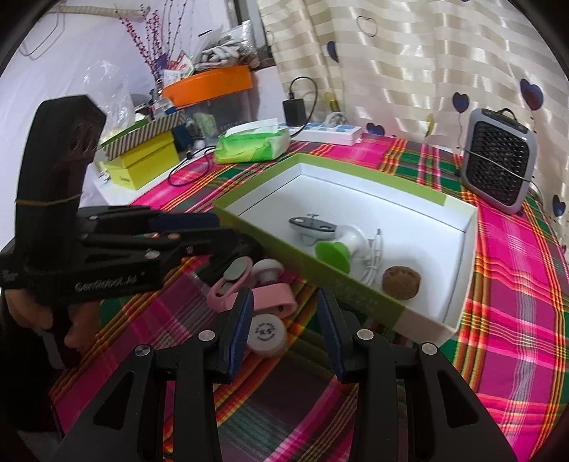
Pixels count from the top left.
depth of the spot at pixel (189,277)
a: 16.2 inches
b: 7.8 inches
b
Checking: how far is the spot at pixel (394,263) from my camera right now?
a: 62.8 inches
b: 14.3 inches
c: 6.8 inches
d: 29.9 inches
c
When you look at this picture and think about how far things are from the camera, which would you say is nearer, the spot at pixel (371,202) or the spot at pixel (451,217)?
a: the spot at pixel (451,217)
b: the spot at pixel (371,202)
a
